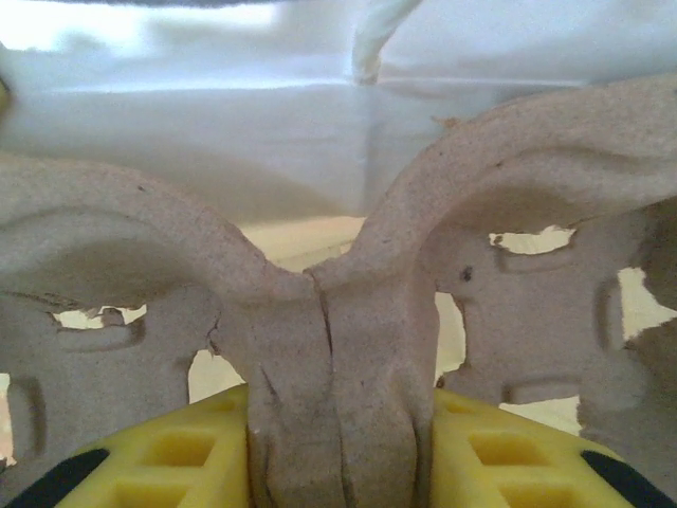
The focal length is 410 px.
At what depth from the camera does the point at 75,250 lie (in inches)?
2.73

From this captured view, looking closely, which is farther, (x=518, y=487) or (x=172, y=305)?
(x=172, y=305)

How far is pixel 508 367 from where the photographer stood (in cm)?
9.2

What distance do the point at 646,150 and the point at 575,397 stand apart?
5.7 centimetres

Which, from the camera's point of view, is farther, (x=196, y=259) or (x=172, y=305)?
(x=172, y=305)

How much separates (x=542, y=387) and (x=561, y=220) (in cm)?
3.8

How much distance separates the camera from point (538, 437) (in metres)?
0.068

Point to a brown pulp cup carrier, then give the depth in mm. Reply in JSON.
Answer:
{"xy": [348, 350], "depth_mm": 69}

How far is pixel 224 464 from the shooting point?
0.199ft

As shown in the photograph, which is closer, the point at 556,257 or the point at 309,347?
the point at 309,347

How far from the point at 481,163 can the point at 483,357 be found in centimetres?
4.8

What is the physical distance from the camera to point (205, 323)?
0.094 m

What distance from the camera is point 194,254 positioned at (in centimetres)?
6.5

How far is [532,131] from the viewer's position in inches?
2.49

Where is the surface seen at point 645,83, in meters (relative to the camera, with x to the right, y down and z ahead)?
(0.048, -0.026, 0.064)

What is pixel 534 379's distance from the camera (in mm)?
92

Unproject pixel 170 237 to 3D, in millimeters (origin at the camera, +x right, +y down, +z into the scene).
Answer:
(-27, -2, 64)

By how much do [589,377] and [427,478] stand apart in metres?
0.046
